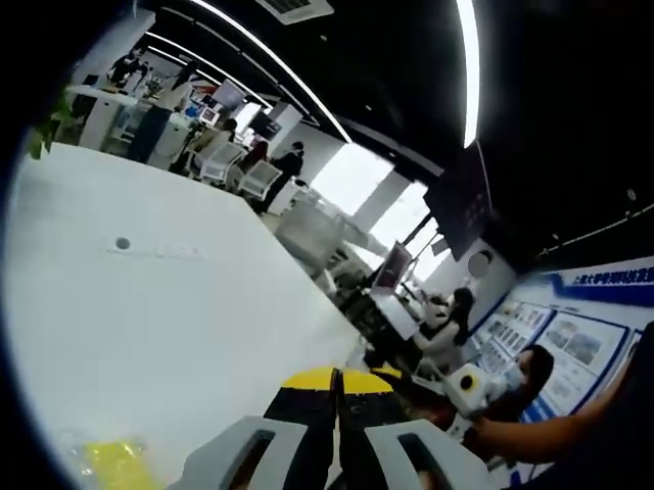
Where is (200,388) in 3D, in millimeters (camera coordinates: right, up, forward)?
(-205, -181, 235)

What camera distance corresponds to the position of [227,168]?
7.326 ft

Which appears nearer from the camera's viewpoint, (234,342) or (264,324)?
(234,342)

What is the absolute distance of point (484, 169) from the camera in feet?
2.23

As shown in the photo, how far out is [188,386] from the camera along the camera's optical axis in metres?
0.22

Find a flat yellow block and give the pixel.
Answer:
(110,461)

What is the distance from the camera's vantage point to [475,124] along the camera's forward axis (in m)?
1.37

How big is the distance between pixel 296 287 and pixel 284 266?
0.347 feet

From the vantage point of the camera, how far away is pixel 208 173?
6.694ft

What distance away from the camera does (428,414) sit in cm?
26.4

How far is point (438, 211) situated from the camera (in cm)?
71.8

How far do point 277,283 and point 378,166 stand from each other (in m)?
4.79

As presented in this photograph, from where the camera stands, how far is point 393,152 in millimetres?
3927

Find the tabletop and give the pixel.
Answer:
(153,306)

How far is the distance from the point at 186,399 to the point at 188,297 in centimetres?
21.3

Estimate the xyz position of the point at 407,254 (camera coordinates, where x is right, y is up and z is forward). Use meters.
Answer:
(0.321, 0.057, 0.976)

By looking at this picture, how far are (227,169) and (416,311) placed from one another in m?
2.63

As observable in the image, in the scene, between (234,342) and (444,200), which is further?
(444,200)

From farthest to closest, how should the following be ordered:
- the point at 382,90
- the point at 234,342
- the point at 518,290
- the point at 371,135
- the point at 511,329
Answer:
the point at 371,135 → the point at 518,290 → the point at 382,90 → the point at 511,329 → the point at 234,342
